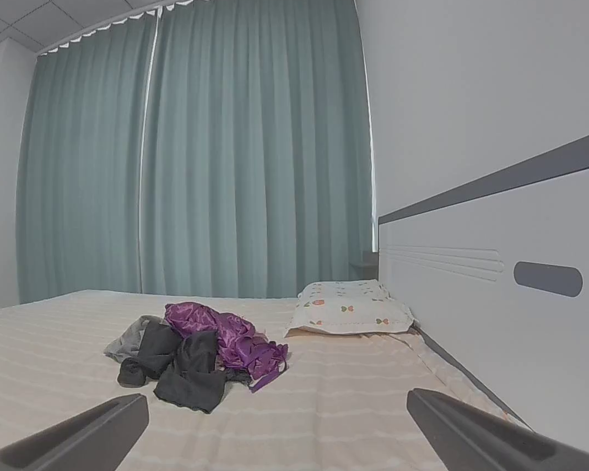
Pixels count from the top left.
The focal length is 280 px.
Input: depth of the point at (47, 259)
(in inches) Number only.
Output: 81.0
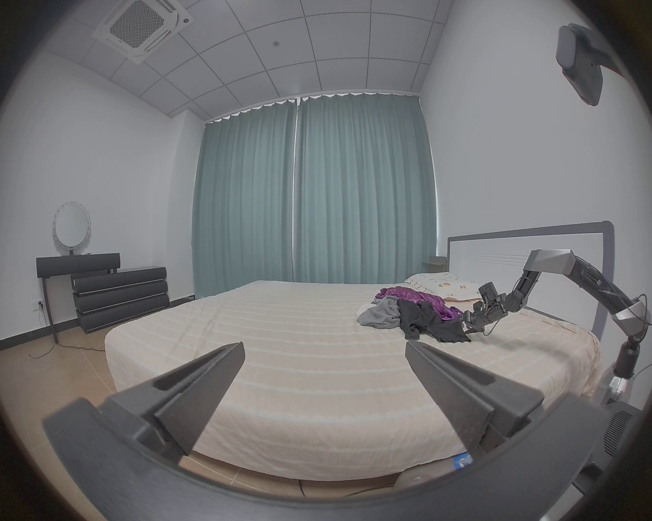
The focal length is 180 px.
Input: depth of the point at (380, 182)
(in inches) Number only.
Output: 73.4
